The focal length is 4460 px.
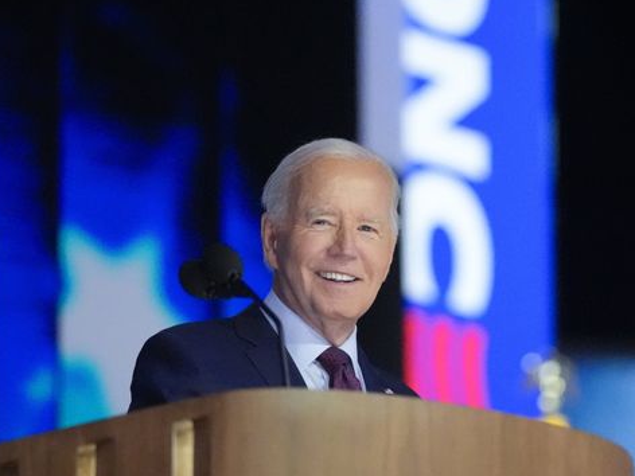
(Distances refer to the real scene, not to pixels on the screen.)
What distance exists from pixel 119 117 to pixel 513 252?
2.29 meters

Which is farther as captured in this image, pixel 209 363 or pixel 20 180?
pixel 20 180

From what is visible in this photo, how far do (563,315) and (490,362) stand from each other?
9.79ft

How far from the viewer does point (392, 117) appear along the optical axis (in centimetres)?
1202

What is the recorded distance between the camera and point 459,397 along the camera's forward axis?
12397 mm

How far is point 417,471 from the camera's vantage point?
526 cm

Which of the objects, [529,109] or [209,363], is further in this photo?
[529,109]

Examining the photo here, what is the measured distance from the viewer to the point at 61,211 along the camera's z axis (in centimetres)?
1032

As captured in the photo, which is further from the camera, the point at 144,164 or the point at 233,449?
the point at 144,164

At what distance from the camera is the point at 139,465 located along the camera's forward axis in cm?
514

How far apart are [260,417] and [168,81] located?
5.88 meters

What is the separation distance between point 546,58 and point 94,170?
109 inches

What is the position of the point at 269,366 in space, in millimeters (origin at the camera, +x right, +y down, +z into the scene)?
(-71, 191, 6622)

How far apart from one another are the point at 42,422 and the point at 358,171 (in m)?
3.20

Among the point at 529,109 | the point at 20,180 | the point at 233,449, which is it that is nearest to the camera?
the point at 233,449

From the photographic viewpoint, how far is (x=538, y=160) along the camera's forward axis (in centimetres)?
1290

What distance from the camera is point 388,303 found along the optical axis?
11929 millimetres

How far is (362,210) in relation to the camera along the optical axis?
23.6 feet

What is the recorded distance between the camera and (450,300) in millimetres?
12280

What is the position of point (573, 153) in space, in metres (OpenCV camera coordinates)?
(0.91, -0.30, 15.81)

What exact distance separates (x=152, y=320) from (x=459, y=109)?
6.51ft

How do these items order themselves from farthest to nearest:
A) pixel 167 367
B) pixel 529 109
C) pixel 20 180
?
1. pixel 529 109
2. pixel 20 180
3. pixel 167 367

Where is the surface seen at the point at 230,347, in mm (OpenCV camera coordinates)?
(-128, 162, 6599)
